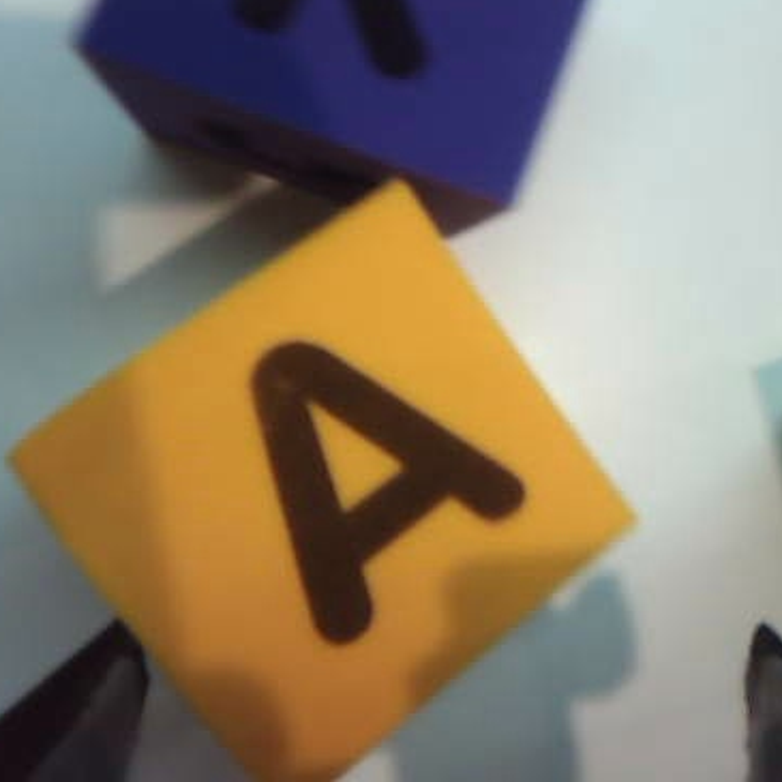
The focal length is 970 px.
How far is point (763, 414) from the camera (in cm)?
16.9
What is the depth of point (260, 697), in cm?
9.3
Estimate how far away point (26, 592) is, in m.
0.139
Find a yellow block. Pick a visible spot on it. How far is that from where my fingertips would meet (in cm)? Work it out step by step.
Where the fingertips would meet: at (441, 660), depth ≈ 9.5 cm
Yellow block: at (320, 480), depth ≈ 9.5 cm
Ahead = object depth − fingertip depth = 9.5 − 9.5 = 0.0 cm
Right of the fingertips ≈ -1.2 cm
Down from the fingertips ≈ -1.7 cm
Distance = √(ahead² + right² + down²) = √(0.0² + (-1.2)² + (-1.7)²) = 2.1 cm
